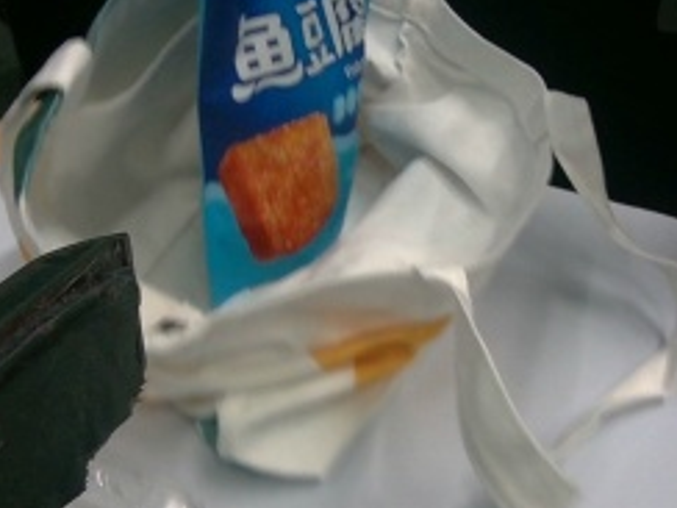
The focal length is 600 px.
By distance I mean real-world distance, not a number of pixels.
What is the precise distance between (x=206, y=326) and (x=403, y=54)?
25.7cm

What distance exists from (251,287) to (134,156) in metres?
0.102

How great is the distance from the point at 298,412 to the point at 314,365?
0.88 inches

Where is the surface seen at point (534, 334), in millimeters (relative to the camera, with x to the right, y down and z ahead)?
(117, 48, 354)

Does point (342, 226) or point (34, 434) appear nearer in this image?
point (34, 434)

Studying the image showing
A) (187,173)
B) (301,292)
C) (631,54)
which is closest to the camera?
(301,292)

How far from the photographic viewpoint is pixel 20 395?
0.218ft

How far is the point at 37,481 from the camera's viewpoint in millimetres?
70

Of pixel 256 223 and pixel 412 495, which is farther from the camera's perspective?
pixel 256 223

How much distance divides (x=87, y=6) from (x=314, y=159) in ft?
4.116

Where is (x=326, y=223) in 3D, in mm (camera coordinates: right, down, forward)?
(-7, -19, 377)

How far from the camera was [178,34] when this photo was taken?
316 mm

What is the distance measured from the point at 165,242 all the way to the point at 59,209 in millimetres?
89

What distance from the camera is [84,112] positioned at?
0.993ft

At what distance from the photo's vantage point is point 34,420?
69mm

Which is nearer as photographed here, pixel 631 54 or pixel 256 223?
pixel 256 223

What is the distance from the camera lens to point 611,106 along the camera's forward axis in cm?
110.1

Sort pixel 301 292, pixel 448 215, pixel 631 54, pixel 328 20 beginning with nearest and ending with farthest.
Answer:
1. pixel 301 292
2. pixel 328 20
3. pixel 448 215
4. pixel 631 54

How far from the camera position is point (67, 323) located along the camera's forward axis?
75 millimetres

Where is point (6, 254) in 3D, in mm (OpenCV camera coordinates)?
(-210, 0, 398)

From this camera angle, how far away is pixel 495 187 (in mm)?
373

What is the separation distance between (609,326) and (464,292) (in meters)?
0.181

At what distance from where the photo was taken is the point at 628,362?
0.338 metres
